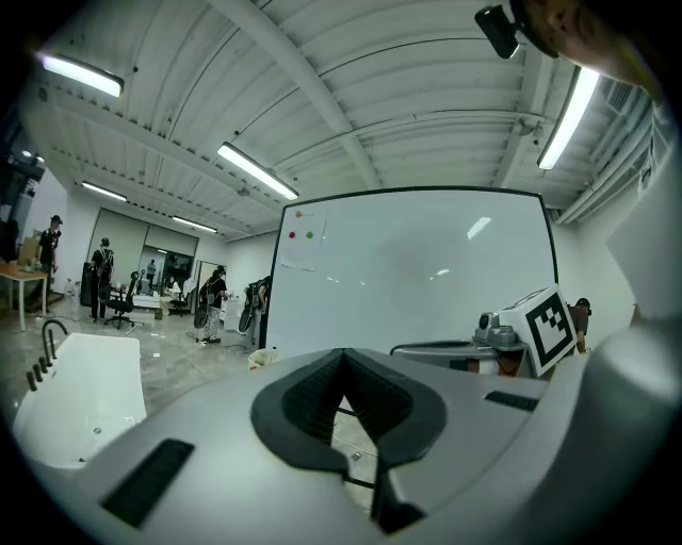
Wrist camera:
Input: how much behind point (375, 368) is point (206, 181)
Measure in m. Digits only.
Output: 2.04
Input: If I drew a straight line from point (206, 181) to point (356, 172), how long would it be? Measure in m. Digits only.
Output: 2.61
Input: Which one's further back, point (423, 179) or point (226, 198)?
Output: point (226, 198)
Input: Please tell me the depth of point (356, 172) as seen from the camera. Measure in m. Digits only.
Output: 2.05
